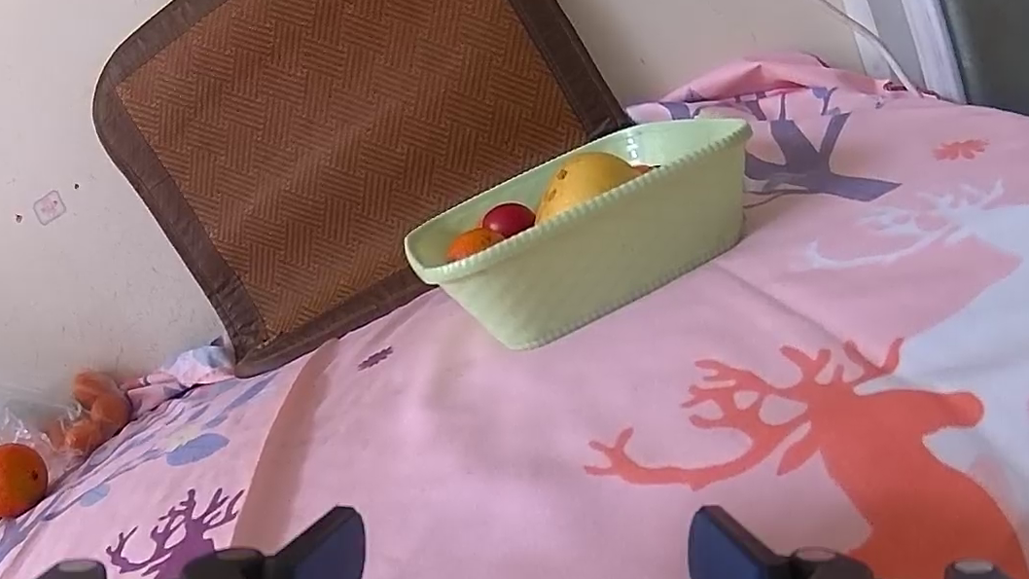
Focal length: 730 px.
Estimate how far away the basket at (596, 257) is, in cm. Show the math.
Actual size ≈ 15.0 cm
Edges: (453, 298), (743, 153)
Apparent size = √((743 − 453)² + (298 − 153)²) = 324 px
Distance = focal length × actual size / apparent size = 730 × 15.0 / 324 = 33.8 cm
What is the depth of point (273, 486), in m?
0.319
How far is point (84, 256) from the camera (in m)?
0.604
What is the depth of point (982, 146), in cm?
31.8
